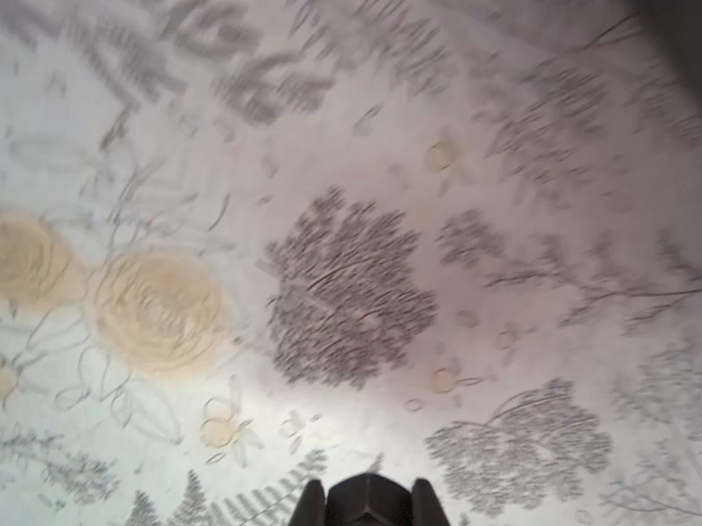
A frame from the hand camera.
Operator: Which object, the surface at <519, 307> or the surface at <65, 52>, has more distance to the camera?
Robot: the surface at <519, 307>
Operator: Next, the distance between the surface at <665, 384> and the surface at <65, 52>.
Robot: Estimated: 22.9 cm.
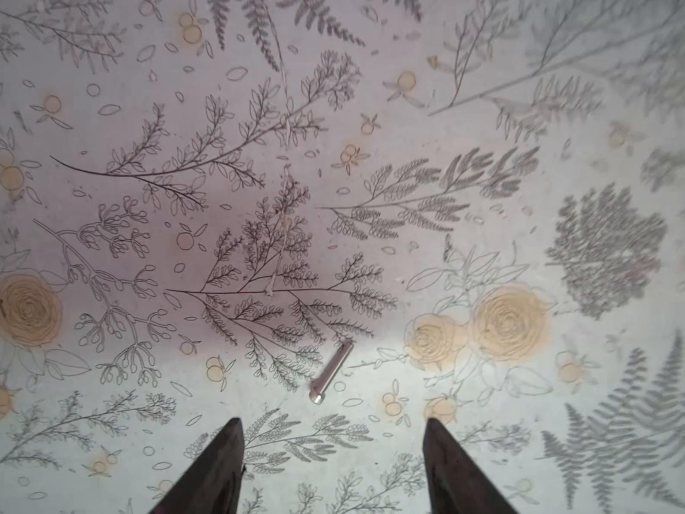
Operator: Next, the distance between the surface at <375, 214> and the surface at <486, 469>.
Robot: Estimated: 15.1 cm.
